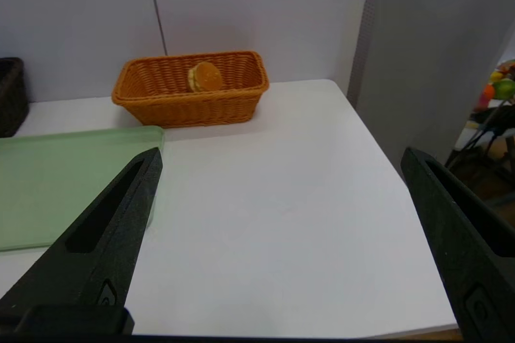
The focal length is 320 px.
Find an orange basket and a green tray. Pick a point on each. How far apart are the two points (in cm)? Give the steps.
Orange basket: at (183, 102), depth ≈ 56.7 cm
Green tray: at (21, 182), depth ≈ 52.8 cm
Difference in the image plane ≈ 30.2 cm
Depth difference = 56.7 − 52.8 = 3.9 cm
Distance = √(difference in the image plane² + depth difference²) = √(30.2² + 3.9²) = 30.5 cm
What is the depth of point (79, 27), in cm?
64.1
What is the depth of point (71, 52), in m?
0.674
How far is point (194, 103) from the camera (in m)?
0.576
